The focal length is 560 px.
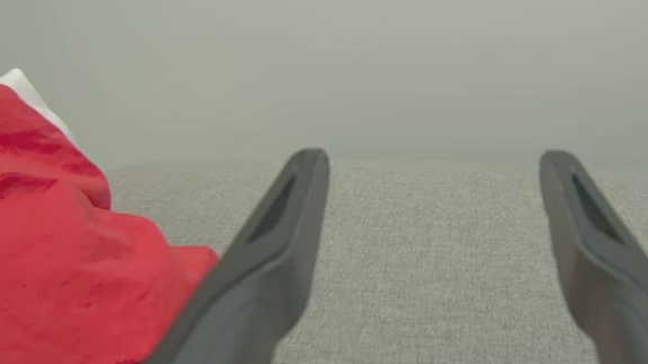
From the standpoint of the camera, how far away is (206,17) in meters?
0.731

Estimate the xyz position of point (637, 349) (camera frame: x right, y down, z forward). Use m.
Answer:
(0.038, 0.021, 0.062)

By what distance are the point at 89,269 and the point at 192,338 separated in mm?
173

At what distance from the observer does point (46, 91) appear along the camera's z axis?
86.3 cm

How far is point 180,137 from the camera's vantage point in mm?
838

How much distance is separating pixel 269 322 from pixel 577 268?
0.045 metres

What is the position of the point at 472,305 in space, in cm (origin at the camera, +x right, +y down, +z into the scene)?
(7.6, 6.5, 28.0)

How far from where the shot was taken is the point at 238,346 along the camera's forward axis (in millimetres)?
73

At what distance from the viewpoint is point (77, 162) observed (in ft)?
1.016

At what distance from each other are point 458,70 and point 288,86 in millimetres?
226

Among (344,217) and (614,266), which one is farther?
(344,217)

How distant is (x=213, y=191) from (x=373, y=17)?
1.101 feet

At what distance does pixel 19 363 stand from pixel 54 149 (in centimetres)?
12.6

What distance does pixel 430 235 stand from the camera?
341 mm

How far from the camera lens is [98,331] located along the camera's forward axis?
0.221 meters

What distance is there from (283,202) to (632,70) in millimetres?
644

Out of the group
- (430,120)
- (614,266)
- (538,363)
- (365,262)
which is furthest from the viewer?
(430,120)

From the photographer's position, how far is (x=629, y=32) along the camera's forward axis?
0.579m

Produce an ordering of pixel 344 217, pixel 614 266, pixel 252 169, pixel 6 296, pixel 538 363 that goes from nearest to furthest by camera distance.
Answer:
pixel 614 266 → pixel 6 296 → pixel 538 363 → pixel 344 217 → pixel 252 169

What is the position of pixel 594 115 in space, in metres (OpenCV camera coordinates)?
(0.340, -0.080, 0.641)

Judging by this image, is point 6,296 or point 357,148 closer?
point 6,296

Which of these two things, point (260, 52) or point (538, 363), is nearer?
point (538, 363)

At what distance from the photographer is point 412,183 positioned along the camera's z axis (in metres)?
0.412
